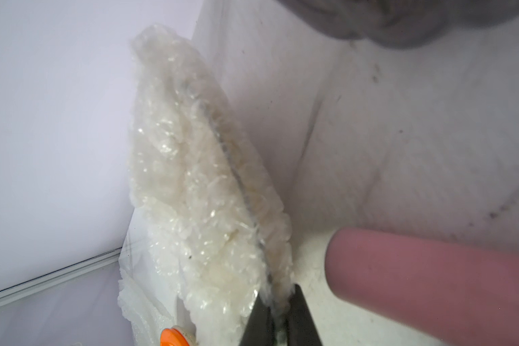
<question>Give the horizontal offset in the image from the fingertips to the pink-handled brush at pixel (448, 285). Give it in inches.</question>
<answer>Right: 1.6 inches.</answer>
